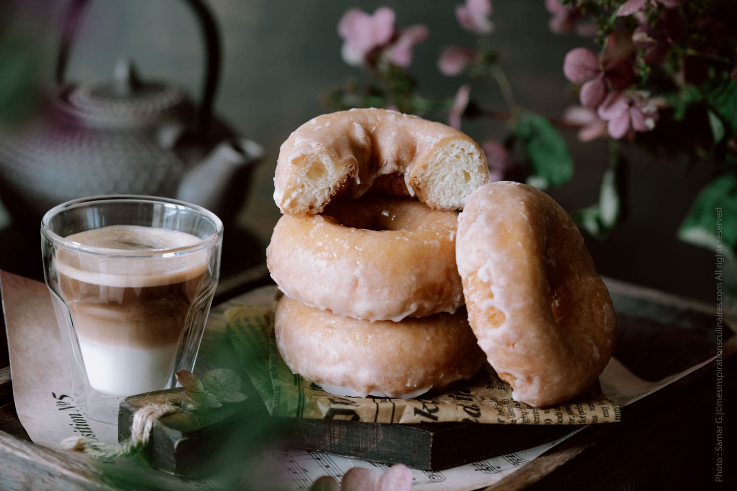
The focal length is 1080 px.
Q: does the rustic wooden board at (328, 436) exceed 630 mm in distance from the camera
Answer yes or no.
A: no
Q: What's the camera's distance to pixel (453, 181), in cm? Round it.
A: 46 cm
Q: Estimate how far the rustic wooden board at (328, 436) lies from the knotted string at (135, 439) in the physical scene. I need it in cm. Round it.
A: 8 cm
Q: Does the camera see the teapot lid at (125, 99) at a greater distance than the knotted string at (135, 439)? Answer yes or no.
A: yes
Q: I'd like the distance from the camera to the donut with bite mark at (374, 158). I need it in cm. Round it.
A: 47 cm
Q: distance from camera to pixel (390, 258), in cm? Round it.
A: 43 cm
